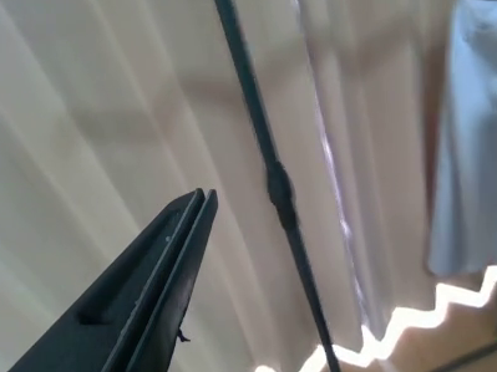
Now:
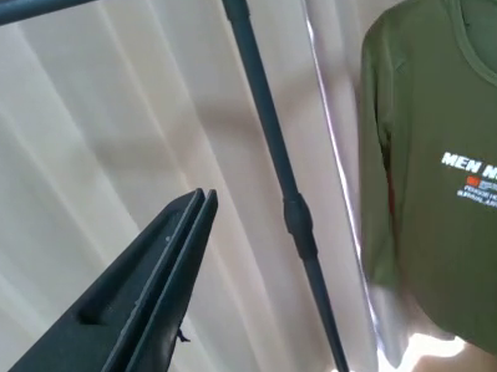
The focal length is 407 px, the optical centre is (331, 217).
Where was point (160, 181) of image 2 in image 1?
[144, 153]
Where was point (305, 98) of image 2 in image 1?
[292, 71]
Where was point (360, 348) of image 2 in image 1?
[345, 324]
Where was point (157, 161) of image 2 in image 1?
[141, 133]
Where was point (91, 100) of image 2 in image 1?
[73, 69]
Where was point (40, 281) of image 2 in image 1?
[25, 254]
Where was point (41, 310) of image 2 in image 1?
[27, 283]
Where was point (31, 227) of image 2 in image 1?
[15, 198]
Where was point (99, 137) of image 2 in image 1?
[81, 108]
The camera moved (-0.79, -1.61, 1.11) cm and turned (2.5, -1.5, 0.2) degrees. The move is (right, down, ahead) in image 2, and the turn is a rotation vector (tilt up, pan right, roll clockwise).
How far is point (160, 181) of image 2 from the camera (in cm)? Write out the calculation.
In image 1: (144, 153)
Lens distortion: small
Without the rotation = (144, 153) rotated by (-2.5, 1.5, -0.2) degrees = (158, 172)
Disparity in y = 172 - 181 = -9 px, too small to triangulate
Depth ≈ 70.4 cm
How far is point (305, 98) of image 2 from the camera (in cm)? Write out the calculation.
In image 1: (292, 71)
Lens distortion: small
Without the rotation = (292, 71) rotated by (-2.5, 1.5, -0.2) degrees = (303, 91)
Disparity in y = 91 - 98 = -7 px, too small to triangulate
Depth ≈ 68.2 cm
